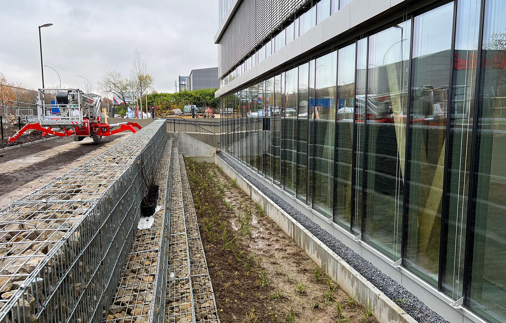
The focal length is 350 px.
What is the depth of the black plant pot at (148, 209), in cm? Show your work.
Edge pixels: (148, 202), (148, 216)
Actual span ≈ 25.1 cm
Apparent span = 216 - 202 = 14 px
Depth = focal length · actual span / apparent span = 350 · 25.1 / 14 = 627.5 cm
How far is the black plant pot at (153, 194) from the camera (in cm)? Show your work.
Edge pixels: (156, 184), (151, 199)
Actual span ≈ 31.1 cm
Apparent span = √((156 - 151)² + (199 - 184)²) = 16 px
Depth = focal length · actual span / apparent span = 350 · 31.1 / 16 = 680.3 cm
